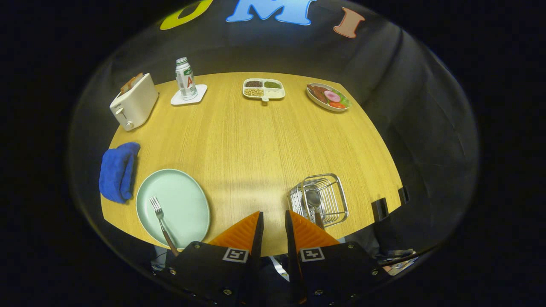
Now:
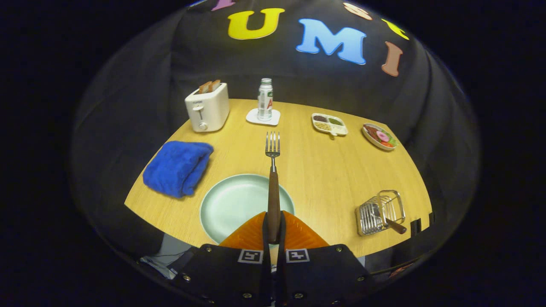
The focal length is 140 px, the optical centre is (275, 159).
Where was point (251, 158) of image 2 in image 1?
[172, 147]
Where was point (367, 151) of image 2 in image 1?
[310, 115]
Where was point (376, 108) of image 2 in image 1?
[327, 67]
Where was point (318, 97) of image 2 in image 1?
[252, 62]
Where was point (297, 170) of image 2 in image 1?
[215, 151]
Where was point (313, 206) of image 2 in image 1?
[233, 192]
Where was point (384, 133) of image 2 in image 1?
[335, 92]
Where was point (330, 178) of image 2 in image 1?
[255, 156]
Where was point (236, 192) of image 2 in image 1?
[159, 188]
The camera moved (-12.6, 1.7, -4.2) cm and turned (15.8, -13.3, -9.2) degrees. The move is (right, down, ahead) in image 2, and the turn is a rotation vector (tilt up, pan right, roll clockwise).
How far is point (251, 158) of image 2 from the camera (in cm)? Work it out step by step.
In image 1: (172, 147)
Lens distortion: too large to triangulate
Estimated depth ≈ 38.0 cm
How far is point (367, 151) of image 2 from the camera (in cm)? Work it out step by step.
In image 1: (310, 115)
Lens distortion: too large to triangulate
Estimated depth ≈ 45.3 cm
